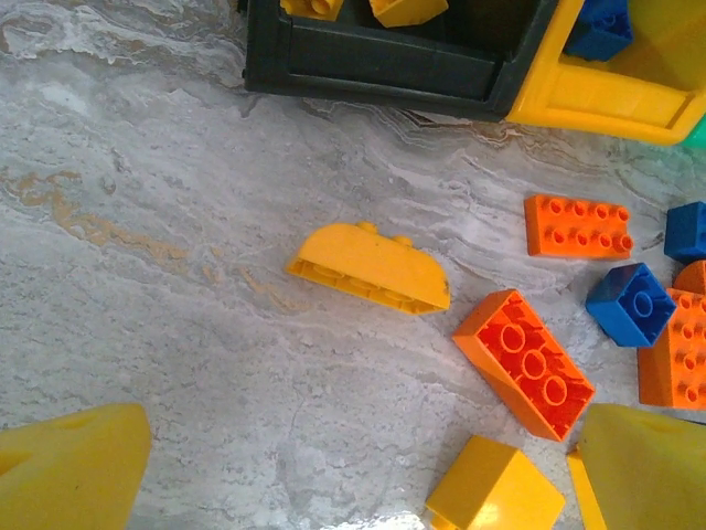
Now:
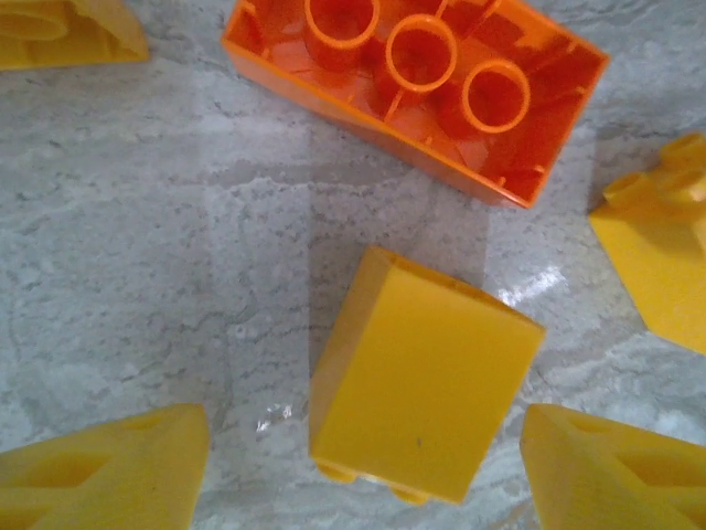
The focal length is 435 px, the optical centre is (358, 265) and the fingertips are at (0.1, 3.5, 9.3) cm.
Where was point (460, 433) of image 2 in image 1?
out of view
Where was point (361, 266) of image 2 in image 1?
[469, 445]
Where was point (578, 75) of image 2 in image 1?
[584, 393]
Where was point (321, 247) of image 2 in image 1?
[452, 428]
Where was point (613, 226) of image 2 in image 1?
[579, 463]
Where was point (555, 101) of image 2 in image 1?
[575, 399]
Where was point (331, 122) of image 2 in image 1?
[476, 370]
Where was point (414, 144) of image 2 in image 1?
[526, 398]
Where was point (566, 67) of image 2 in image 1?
[580, 388]
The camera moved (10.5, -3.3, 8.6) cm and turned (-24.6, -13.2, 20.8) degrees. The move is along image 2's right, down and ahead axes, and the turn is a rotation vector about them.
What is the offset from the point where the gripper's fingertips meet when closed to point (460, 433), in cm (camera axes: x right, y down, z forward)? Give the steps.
Same point in image 1: out of view, so can't triangulate
Depth ≈ 8.0 cm
Right of the camera = (x - centre x) · depth / focal length = (460 - 358) · 8.0 / 435 = 1.9 cm
Down from the camera = (y - centre y) · depth / focal length = (433 - 265) · 8.0 / 435 = 3.1 cm
Offset = (right, down, depth) - fingertips = (1.9, 3.1, 8.0) - (0.1, 3.5, 9.3) = (1.8, -0.4, -1.3) cm
Would the fingertips close on that exact spot? yes
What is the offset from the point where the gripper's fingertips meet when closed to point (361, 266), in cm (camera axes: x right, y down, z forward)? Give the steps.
Same point in image 1: (469, 445)
Lens distortion: small
Corrected for the turn = (469, 445) rotated by (24.6, 13.2, -20.8) degrees = (600, 189)
Shift in x = 600 - 361 = 239 px
Pixels from centre = 600 - 358 = 242 px
Depth = (focal length · move right - pixels from centre · move ahead) / shift = (435 · 10.5 - 242 · 8.6) / 239 = (4567.5 - 2081.2) / 239 = 2486.3 / 239 = 10.4 cm
Right of the camera = (x - centre x) · depth / focal length = (361 - 358) · 10.4 / 435 = 0.1 cm
Down from the camera = (y - centre y) · depth / focal length = (266 - 265) · 10.4 / 435 = 0.0 cm
Offset = (right, down, depth) - fingertips = (0.1, 0.0, 10.4) - (0.1, 3.5, 9.3) = (0.0, -3.5, 1.1) cm
Would the fingertips close on that exact spot? no
